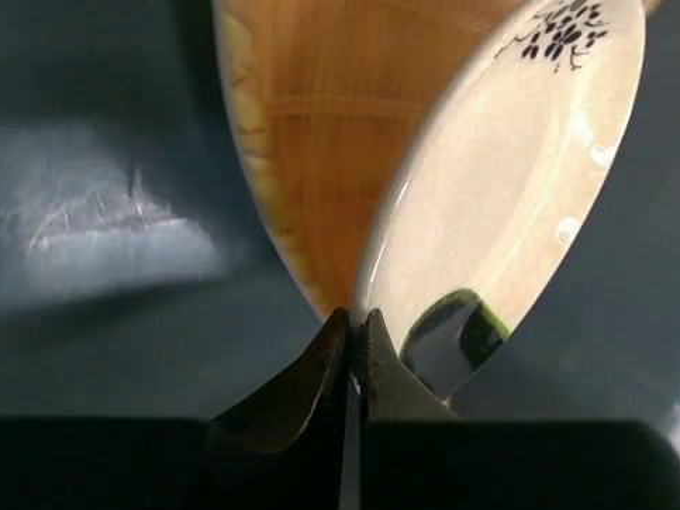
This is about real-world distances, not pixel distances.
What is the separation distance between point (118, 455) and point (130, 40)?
13.9 cm

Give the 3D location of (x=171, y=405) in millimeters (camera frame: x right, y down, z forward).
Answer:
(-67, 60, 224)

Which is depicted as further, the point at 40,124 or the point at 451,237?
the point at 451,237

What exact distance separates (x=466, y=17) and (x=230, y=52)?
0.391 feet

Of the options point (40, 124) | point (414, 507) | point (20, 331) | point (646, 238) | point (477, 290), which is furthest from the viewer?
point (646, 238)

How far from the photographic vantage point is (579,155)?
20.7 cm

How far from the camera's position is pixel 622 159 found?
279mm

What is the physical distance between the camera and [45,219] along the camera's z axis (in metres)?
0.156

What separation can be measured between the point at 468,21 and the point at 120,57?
13.3 centimetres

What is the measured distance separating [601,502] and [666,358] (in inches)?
11.74

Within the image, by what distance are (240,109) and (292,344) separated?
0.143m

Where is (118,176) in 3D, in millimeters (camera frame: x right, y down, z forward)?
(-64, -23, 164)

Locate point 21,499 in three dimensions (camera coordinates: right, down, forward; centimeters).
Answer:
(-1.8, 1.4, 3.2)

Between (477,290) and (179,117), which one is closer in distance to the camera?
(179,117)

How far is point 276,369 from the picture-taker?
261 millimetres

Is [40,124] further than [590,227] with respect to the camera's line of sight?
No

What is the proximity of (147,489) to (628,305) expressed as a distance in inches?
12.09

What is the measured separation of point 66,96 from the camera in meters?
0.145

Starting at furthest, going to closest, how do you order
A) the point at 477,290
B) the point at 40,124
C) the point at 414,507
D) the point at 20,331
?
the point at 477,290
the point at 20,331
the point at 40,124
the point at 414,507

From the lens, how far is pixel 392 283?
6.33 inches

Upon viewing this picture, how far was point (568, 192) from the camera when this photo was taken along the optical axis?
0.707ft

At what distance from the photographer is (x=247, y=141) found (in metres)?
0.145

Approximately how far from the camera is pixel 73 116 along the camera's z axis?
0.486 feet
